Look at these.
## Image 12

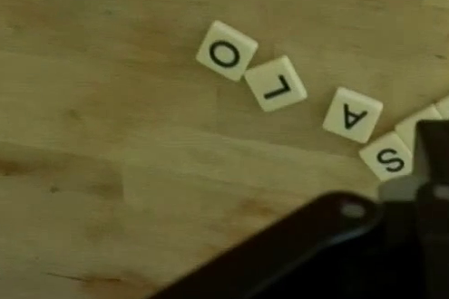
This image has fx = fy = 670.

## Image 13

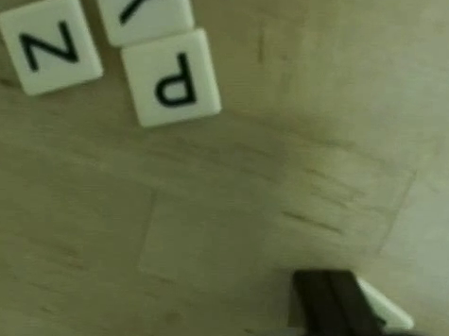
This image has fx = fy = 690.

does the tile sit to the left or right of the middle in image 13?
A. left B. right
A. left
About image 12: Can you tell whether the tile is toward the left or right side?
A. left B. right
B. right
